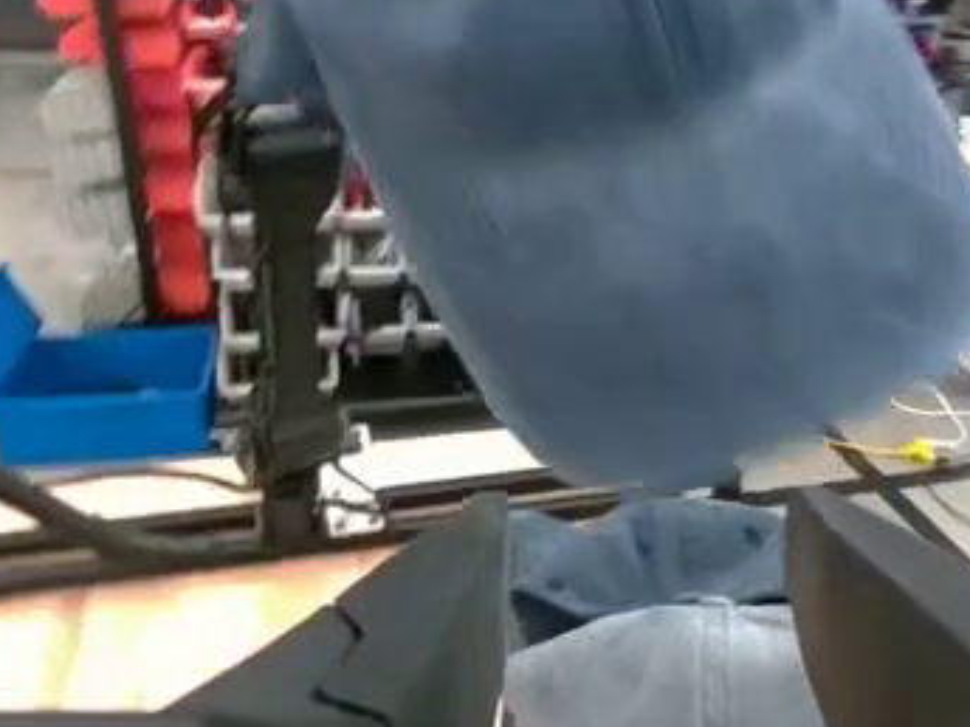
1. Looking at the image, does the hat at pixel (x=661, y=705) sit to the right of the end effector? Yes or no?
yes
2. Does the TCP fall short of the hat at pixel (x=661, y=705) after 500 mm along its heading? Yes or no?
no
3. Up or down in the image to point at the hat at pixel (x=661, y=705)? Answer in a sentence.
The gripper should go down.
